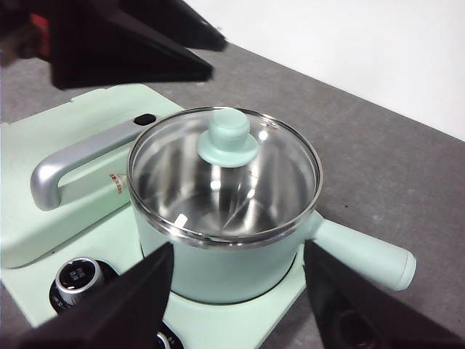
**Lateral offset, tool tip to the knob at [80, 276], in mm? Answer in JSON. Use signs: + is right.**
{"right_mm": -126}

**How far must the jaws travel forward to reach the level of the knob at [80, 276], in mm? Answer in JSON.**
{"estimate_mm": 111}

